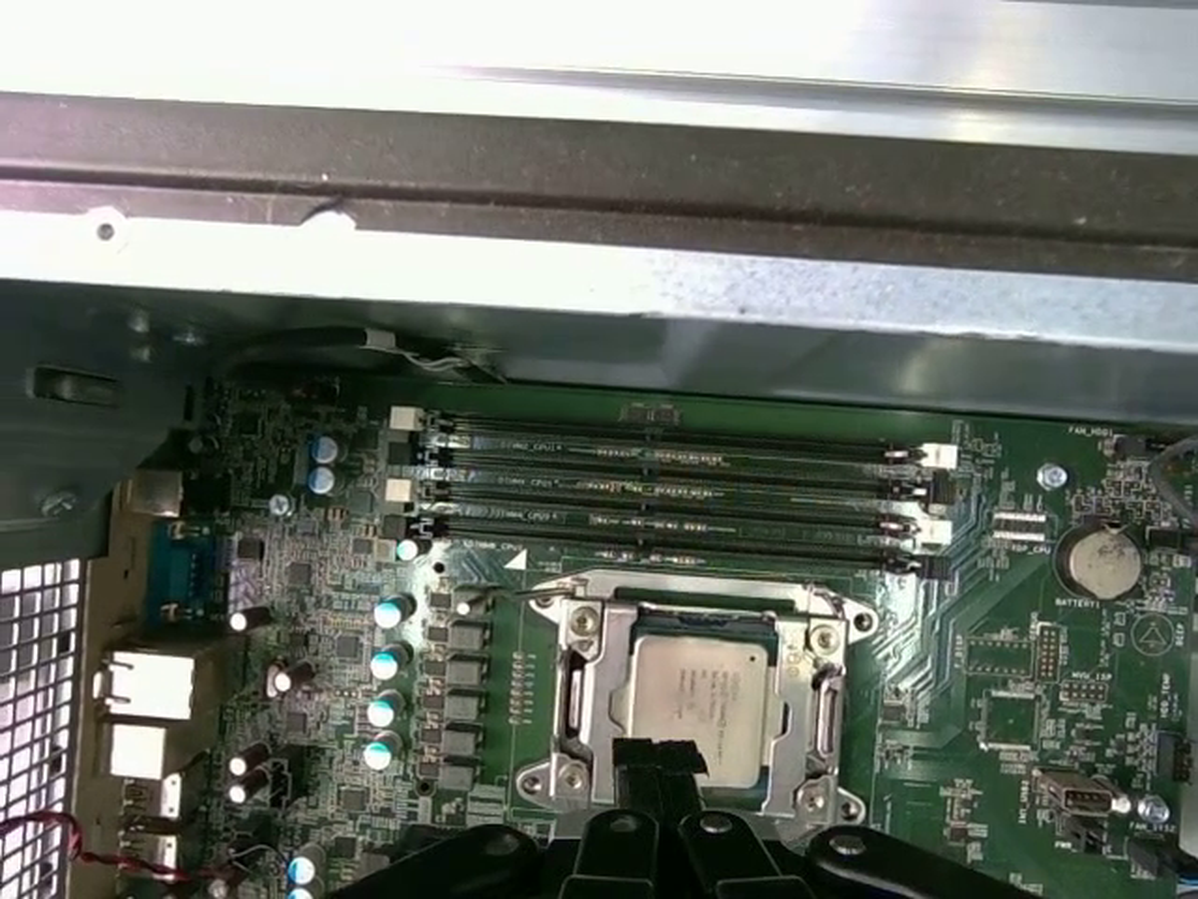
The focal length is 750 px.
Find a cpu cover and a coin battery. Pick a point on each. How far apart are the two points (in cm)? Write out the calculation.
Cpu cover: at (577, 695), depth ≈ 21.5 cm
Coin battery: at (1099, 555), depth ≈ 20.9 cm
Gap across the image ≈ 15.4 cm
Depth gap = 21.5 − 20.9 = 0.6 cm
Distance = √(gap across the image² + depth gap²) = √(15.4² + 0.6²) = 15.4 cm
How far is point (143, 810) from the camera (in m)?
0.209
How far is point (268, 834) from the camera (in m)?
0.222
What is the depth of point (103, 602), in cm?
19.6
